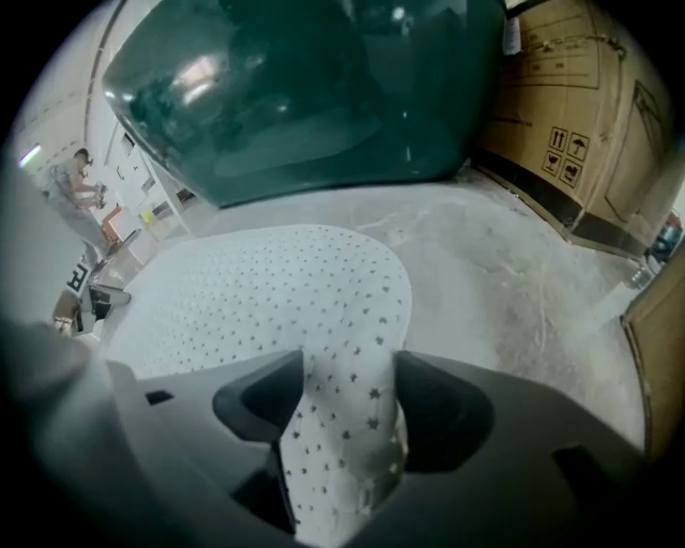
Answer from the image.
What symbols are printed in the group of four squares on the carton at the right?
They are handling symbols, including upward arrows and an umbrella.
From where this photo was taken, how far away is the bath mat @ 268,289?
That's 16.0cm.
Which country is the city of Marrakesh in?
Marrakesh is in Morocco.
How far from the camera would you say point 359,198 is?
The depth is 28.7cm.
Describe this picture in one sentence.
A gripper's jaws are at a pale mat on a grey floor, with a large glossy green object and cardboard packaging nearby and a person standing in the background.
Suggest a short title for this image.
Gripper at work in a workshop
